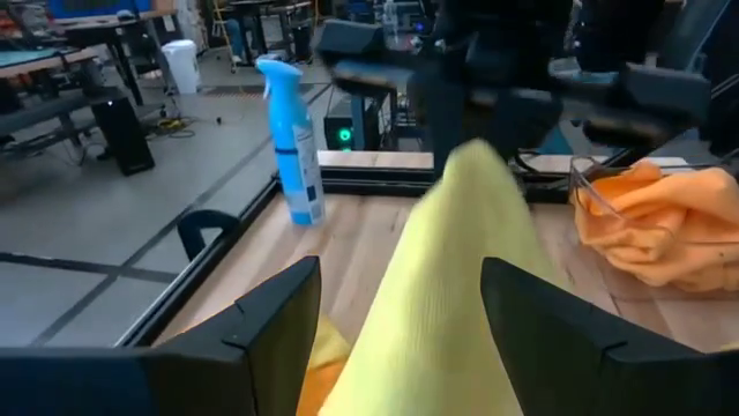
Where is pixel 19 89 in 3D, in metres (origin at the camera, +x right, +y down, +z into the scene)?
(-2.863, -0.987, 3.007)

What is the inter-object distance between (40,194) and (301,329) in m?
3.75

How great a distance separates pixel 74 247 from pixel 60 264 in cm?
14.9

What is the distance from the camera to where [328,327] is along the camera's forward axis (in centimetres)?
39.4

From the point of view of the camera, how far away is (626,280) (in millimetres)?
439

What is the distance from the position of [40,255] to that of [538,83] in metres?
2.85

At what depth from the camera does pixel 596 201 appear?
44.0 cm

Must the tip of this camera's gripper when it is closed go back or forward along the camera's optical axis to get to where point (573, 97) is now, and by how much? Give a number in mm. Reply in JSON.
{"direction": "forward", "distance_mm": 66}

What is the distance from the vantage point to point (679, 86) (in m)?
0.16

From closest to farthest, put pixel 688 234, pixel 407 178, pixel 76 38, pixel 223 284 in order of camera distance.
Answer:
pixel 688 234, pixel 223 284, pixel 407 178, pixel 76 38

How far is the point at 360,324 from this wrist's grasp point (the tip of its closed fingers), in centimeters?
32.8

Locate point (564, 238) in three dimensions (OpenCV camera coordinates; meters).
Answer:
(0.266, 0.038, 0.515)

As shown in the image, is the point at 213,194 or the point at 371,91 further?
the point at 213,194

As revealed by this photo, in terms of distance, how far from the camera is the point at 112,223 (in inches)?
95.44

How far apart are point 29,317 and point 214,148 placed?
198.2 centimetres

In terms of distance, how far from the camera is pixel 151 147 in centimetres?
357.9

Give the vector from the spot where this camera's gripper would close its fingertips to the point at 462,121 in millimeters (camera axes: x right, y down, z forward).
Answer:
(34, -63, 73)

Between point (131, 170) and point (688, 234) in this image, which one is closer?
point (688, 234)

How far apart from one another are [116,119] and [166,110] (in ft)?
4.93

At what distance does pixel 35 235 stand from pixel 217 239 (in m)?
2.65

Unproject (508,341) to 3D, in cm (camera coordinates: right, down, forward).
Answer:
(3.3, 3.1, 8.9)

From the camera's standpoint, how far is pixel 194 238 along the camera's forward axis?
57.5 cm

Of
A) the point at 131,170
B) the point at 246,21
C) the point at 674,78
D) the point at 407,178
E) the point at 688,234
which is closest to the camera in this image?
the point at 674,78

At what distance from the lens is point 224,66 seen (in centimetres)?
537.0

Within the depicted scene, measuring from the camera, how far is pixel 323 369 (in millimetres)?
345

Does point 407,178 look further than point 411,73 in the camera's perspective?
Yes

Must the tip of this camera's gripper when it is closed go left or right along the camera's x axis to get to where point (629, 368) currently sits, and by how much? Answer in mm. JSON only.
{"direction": "right", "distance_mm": 27}
